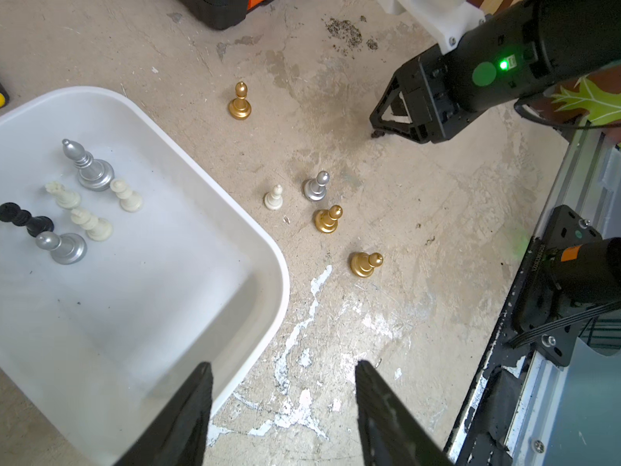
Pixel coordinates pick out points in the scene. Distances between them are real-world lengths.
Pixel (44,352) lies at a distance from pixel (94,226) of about 0.091m.
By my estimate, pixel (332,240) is 0.290m from the camera.
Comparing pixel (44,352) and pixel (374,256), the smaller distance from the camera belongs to pixel (44,352).
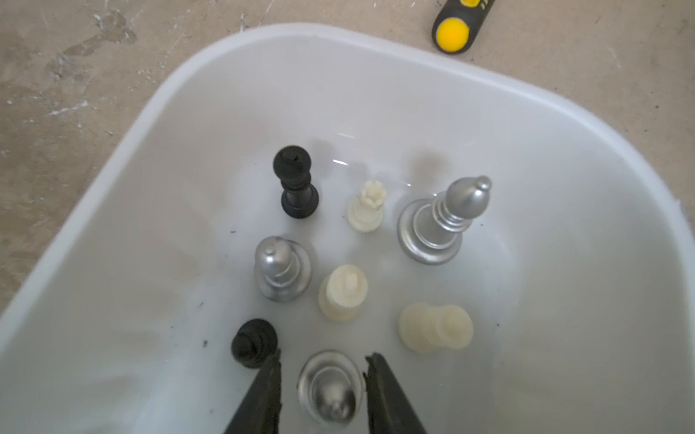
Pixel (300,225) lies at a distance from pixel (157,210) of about 0.063m.
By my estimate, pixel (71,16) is 0.175m from the camera.
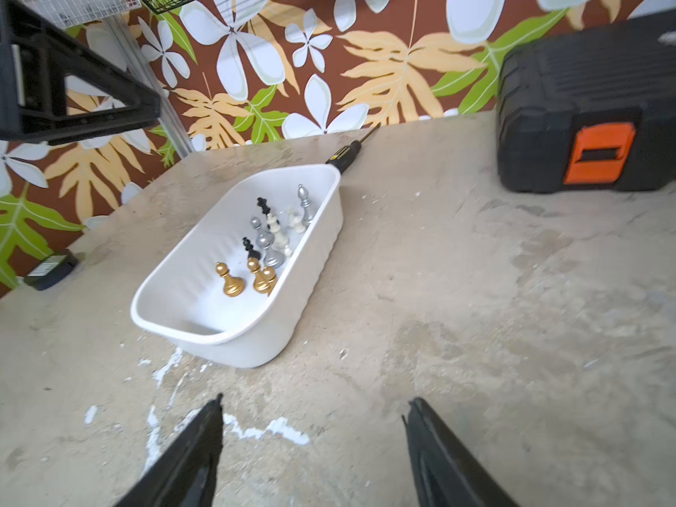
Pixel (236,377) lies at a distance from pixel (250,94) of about 0.629m.
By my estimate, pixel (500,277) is 0.261m from the camera.
